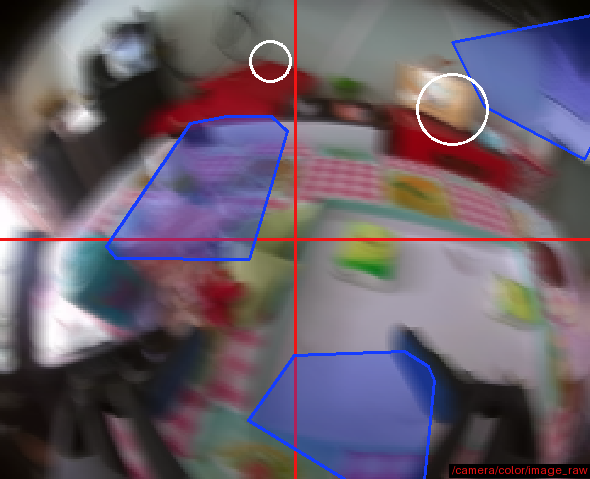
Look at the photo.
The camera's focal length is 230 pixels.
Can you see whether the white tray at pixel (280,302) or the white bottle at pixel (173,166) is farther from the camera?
the white bottle
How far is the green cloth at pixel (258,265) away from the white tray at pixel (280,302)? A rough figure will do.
3 cm
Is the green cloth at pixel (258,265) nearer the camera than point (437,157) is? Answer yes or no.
yes
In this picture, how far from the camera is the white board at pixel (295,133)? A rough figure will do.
43 cm
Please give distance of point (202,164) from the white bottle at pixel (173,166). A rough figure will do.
13 cm
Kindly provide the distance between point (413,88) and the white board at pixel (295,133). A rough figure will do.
37 cm
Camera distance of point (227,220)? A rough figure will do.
26 cm
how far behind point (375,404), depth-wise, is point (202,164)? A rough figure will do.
24 cm
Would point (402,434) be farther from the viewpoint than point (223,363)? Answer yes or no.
no
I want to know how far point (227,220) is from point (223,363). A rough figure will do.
16 cm
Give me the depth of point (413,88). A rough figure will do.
42 cm
